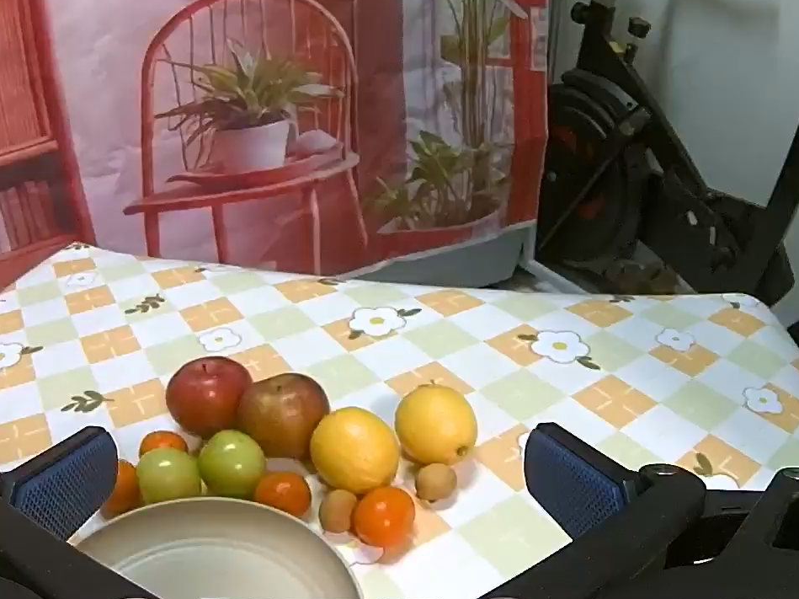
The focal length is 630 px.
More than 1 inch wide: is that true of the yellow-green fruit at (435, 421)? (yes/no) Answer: yes
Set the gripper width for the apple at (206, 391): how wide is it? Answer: 2.2 inches
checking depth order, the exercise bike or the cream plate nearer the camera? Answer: the cream plate
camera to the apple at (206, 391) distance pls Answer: 18.1 inches
